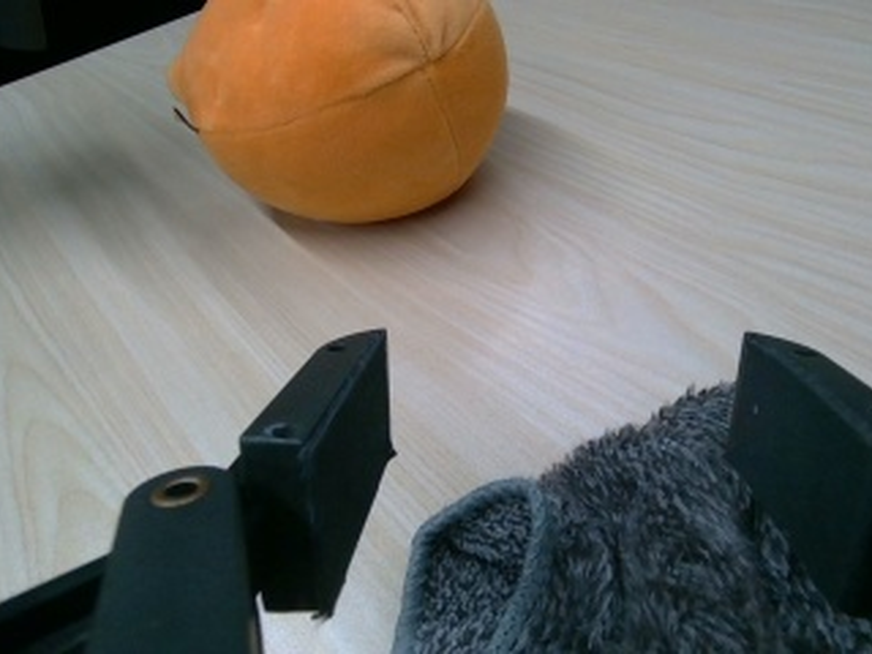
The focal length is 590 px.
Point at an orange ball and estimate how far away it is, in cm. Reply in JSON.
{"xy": [341, 94], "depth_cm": 20.0}
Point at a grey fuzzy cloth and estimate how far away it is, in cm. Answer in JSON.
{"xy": [622, 554], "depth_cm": 12.7}
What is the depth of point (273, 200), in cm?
23.8
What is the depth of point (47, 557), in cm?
17.2
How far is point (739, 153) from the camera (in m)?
0.264
